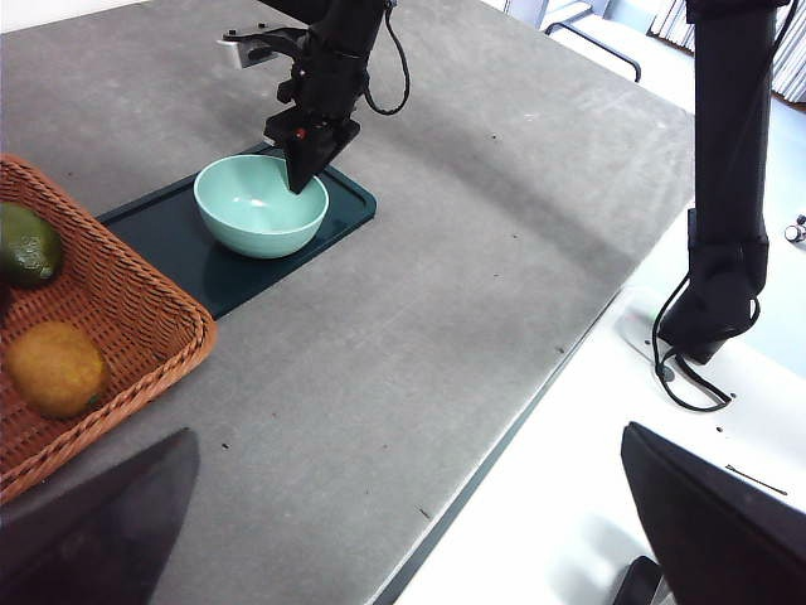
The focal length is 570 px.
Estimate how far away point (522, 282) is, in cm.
61.8
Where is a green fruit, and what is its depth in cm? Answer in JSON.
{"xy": [25, 243], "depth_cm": 44.9}
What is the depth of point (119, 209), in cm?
55.9
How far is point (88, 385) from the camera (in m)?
0.397
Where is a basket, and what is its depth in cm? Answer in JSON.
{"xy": [126, 303], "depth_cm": 46.0}
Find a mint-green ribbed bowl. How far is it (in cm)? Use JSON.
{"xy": [252, 214], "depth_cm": 59.0}
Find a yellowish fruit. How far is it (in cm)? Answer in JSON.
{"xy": [53, 368], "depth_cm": 39.0}
